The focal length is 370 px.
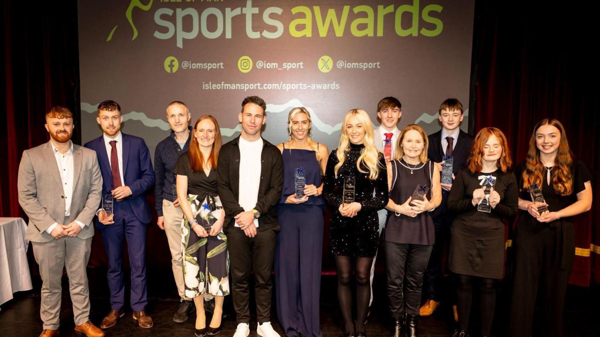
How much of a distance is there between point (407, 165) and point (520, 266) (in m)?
1.15

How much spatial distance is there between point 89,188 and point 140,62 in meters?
2.23

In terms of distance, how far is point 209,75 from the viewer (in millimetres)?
4617

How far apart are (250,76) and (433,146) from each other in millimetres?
2376

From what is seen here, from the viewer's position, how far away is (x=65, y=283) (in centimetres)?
424

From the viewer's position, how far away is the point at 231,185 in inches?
113

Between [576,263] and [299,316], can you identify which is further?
[576,263]

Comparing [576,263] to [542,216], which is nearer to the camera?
[542,216]

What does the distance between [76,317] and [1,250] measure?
1207 millimetres

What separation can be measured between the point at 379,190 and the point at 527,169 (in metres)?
1.16

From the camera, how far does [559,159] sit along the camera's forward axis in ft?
8.98

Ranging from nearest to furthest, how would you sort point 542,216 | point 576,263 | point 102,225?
point 542,216
point 102,225
point 576,263

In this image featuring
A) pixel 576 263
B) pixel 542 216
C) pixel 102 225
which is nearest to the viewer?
pixel 542 216

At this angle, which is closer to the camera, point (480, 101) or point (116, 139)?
point (116, 139)

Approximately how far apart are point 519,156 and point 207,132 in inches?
149

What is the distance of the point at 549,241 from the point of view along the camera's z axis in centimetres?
273

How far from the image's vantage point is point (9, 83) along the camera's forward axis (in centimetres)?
427

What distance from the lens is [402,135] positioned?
114 inches

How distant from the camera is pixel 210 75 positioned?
4617mm

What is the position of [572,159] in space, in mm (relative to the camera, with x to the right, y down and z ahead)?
(2060, -66, 2762)

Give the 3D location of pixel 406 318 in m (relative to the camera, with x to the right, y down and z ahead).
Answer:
(0.88, 1.24, 3.03)

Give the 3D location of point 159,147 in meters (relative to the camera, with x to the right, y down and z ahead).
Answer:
(-1.31, -0.19, 3.41)

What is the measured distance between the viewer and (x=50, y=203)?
2879 millimetres
